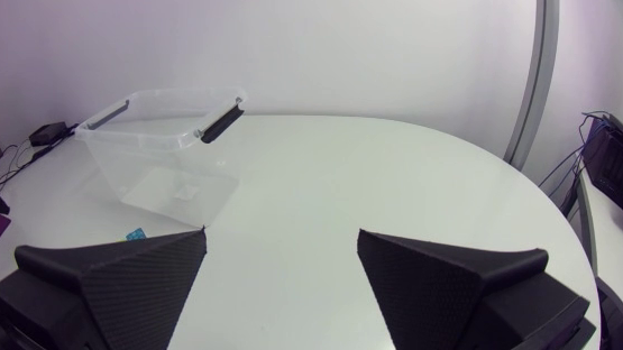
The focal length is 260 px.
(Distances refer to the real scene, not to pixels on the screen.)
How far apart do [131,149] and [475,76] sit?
0.902 m

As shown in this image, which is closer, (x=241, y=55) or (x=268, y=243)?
(x=268, y=243)

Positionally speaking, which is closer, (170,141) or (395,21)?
(170,141)

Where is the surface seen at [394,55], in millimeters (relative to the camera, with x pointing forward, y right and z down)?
(643, 243, -335)

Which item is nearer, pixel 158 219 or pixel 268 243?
pixel 268 243

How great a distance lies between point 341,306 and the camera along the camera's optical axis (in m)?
0.283

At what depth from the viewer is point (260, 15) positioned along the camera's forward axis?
584 millimetres

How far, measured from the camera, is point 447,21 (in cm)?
56.5

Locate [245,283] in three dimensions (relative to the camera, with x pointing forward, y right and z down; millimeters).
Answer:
(305, -84, 142)

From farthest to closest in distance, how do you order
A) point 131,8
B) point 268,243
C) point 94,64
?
point 94,64, point 131,8, point 268,243

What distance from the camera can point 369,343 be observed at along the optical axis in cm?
24.1

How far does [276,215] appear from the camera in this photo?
1.341 feet

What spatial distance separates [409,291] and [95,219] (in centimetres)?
54.2

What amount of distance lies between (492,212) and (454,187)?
0.100 meters

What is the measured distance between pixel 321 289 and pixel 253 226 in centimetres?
15.2

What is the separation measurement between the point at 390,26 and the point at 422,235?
0.548m

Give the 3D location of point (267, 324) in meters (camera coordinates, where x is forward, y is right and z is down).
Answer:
(0.260, -0.047, 0.176)

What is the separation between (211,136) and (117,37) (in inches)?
28.07

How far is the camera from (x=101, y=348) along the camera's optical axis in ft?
0.104

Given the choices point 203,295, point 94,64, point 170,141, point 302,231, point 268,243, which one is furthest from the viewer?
point 94,64

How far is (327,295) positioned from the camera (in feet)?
0.969

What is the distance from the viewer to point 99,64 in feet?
2.038

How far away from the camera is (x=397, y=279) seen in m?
0.075
